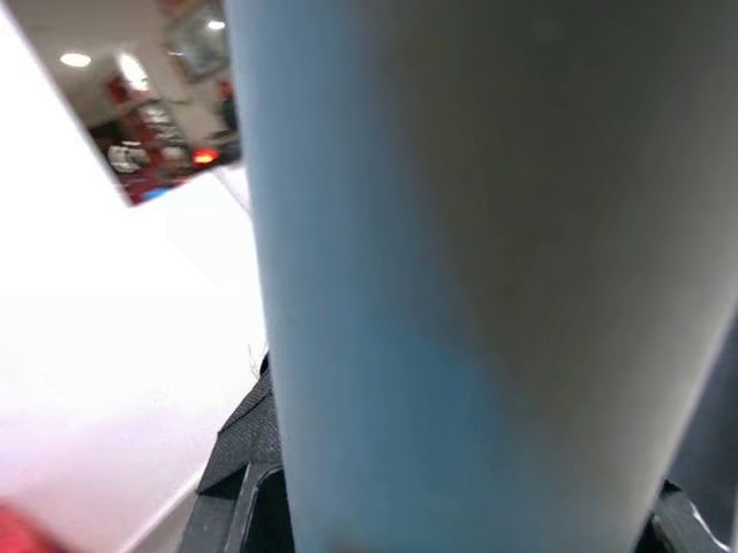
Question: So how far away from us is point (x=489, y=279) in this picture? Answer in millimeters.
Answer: around 47 millimeters

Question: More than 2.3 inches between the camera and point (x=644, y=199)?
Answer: no

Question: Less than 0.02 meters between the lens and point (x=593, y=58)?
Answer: no

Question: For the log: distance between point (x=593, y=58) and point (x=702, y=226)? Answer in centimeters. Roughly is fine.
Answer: around 2 centimeters

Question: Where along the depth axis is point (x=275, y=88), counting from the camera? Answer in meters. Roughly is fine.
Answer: around 0.05 meters

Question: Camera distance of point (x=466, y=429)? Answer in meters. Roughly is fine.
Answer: around 0.05 meters

